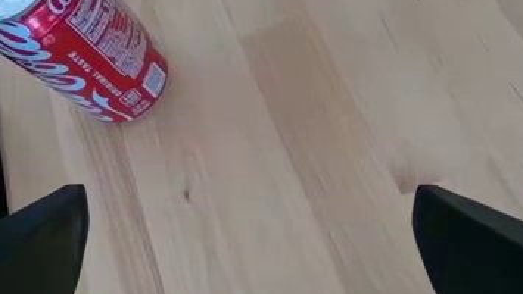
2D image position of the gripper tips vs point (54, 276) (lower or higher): higher
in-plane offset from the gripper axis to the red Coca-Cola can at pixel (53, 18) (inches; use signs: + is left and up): [3.3, 1.1]
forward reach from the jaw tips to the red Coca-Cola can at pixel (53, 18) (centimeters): 12.7
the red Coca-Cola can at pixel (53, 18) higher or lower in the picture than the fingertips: higher
